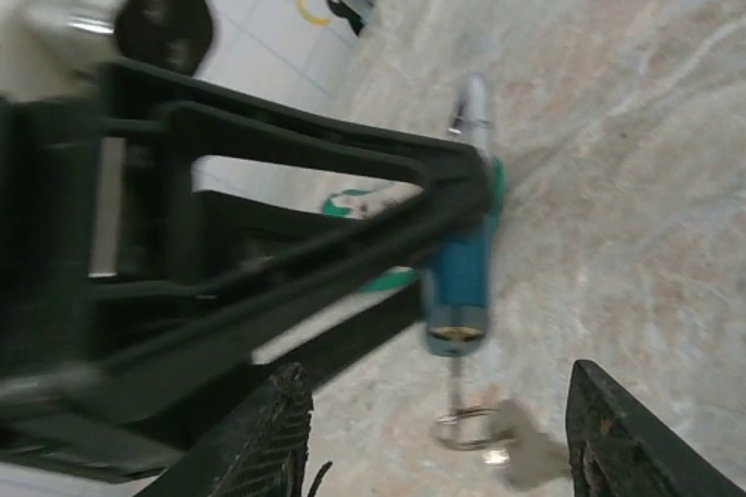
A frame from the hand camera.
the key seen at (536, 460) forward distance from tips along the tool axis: 115mm
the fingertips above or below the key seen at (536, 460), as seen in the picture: above
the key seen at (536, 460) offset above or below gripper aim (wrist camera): down by 159mm
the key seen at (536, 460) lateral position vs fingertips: right by 48mm
